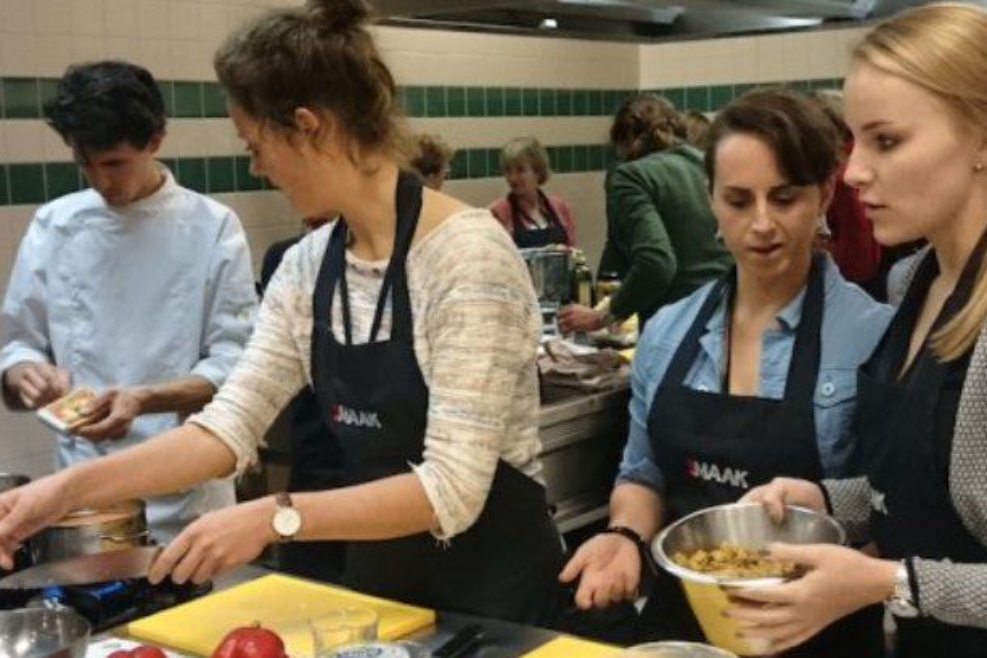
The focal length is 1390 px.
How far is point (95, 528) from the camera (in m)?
2.232
